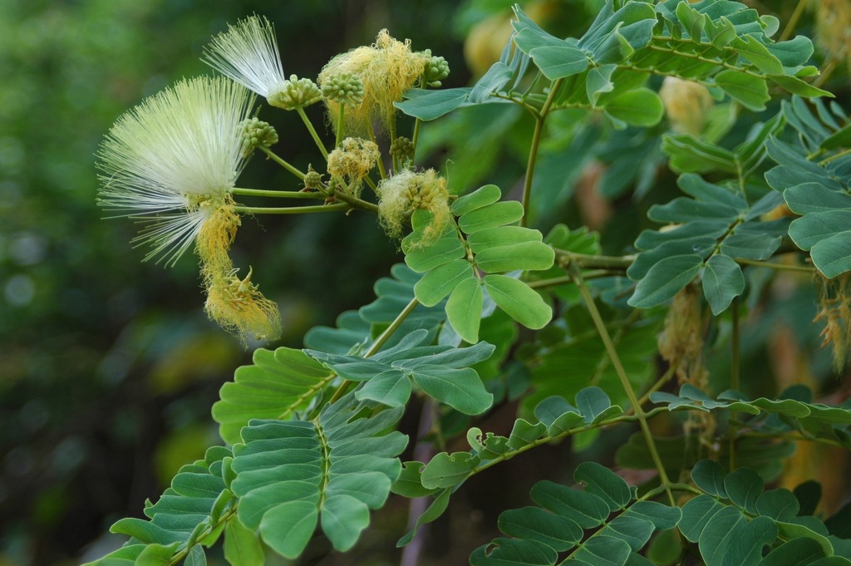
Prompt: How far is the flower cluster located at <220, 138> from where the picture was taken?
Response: around 40.1 centimetres

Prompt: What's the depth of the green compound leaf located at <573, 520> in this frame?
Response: around 39.7 centimetres

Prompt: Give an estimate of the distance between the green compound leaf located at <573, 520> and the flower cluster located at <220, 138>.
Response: around 17.1 centimetres

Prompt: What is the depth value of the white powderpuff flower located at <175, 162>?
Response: around 39.7 centimetres

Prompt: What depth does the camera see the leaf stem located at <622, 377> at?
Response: around 42.0 centimetres

